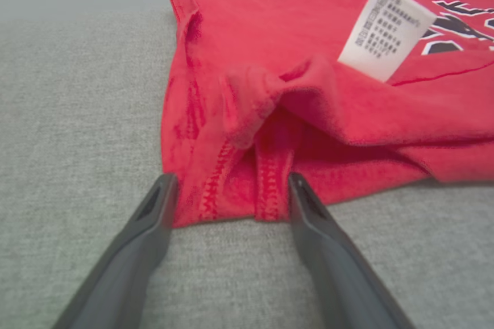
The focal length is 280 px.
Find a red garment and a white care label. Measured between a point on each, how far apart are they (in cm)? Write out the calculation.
Red garment: pixel (482, 113), depth ≈ 10.3 cm
White care label: pixel (394, 21), depth ≈ 10.5 cm
Gap across the image ≈ 4.8 cm
Depth gap = 10.5 - 10.3 = 0.2 cm
Distance = √(gap across the image² + depth gap²) = √(4.8² + 0.2²) = 4.8 cm
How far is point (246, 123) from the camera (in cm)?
8.4
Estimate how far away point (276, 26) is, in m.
0.19
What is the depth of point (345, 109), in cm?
9.8
